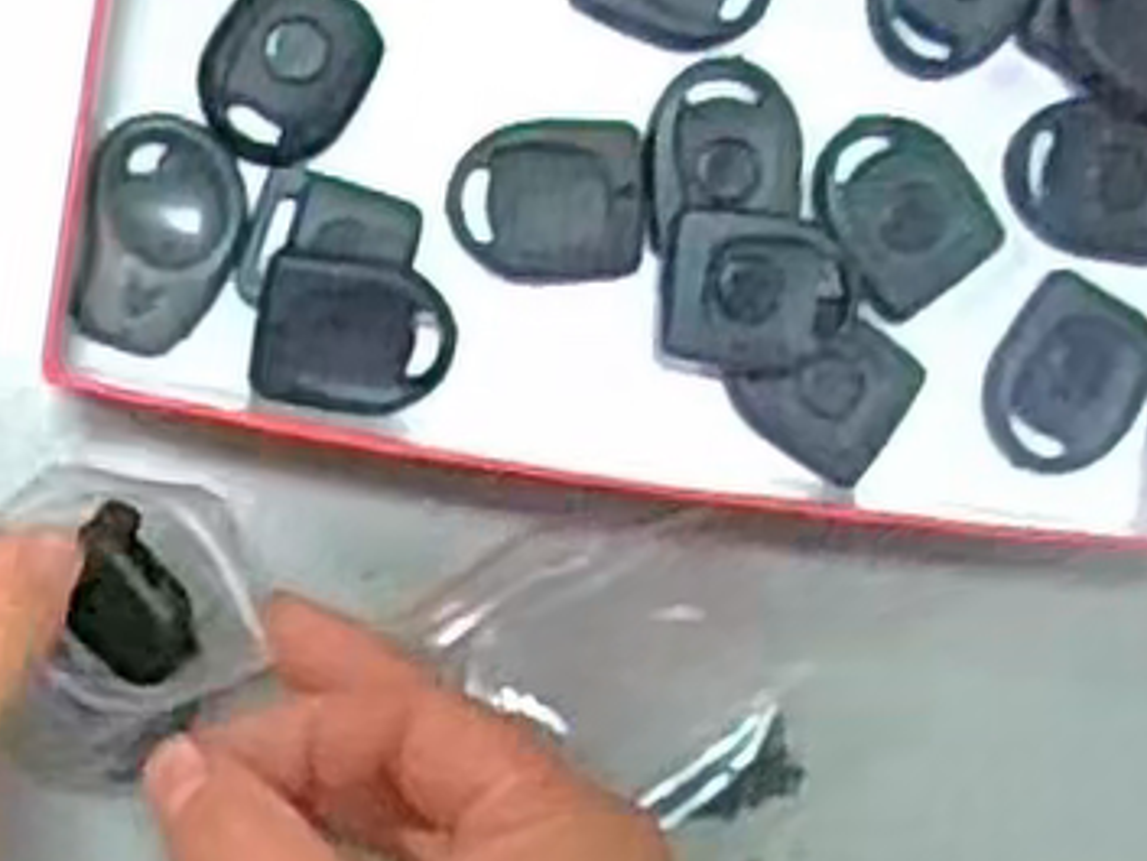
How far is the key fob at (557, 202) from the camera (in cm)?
45.3
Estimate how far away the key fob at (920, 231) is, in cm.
46.3
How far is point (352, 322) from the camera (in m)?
0.45
